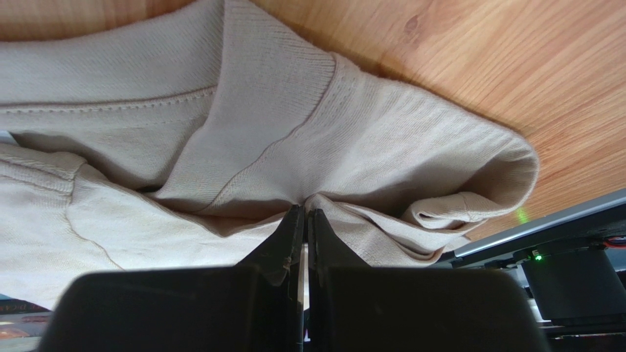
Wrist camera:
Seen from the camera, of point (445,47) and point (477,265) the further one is point (477,265).
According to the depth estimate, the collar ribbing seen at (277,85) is 8.0 cm from the camera.
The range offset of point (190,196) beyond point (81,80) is 5.3 cm.
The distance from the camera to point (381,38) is 7.5 cm.
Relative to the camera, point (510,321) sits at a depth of 3.0 cm.
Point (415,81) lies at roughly 8.9 cm from the camera.
